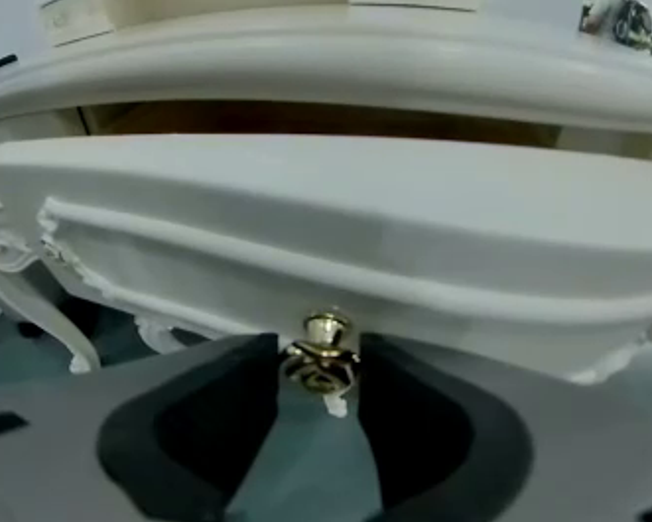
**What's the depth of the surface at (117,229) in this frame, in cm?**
10.6

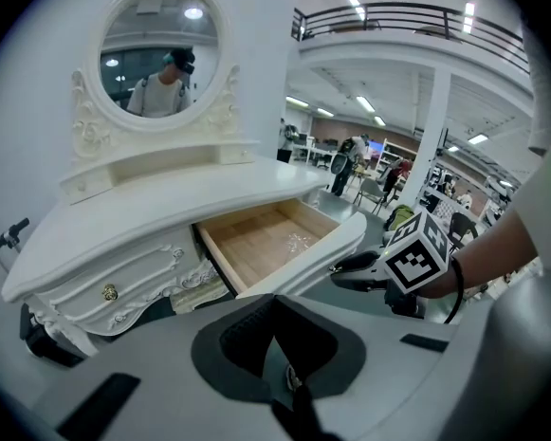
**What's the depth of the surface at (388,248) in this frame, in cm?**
16.3

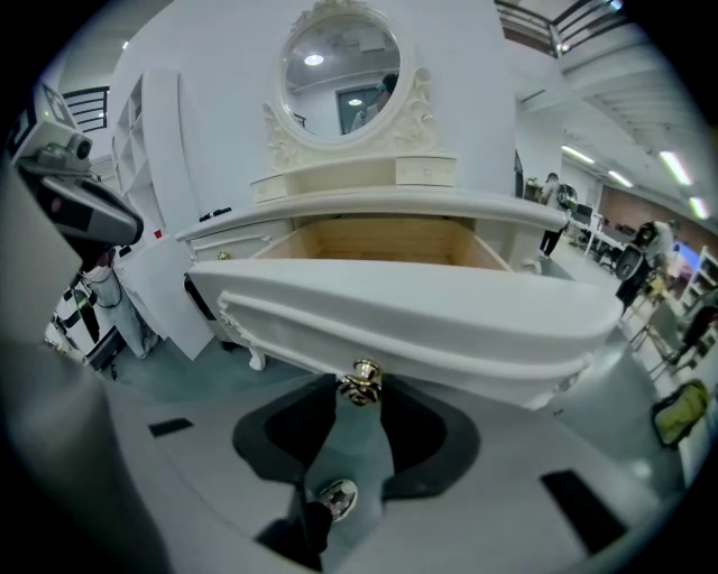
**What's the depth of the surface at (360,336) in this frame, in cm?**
9.2

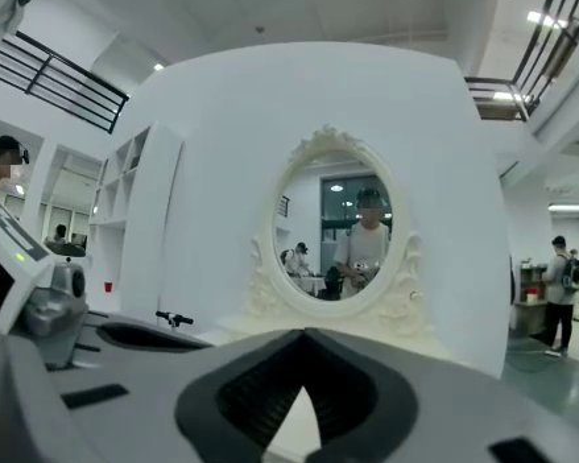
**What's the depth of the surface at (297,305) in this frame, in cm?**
67.1

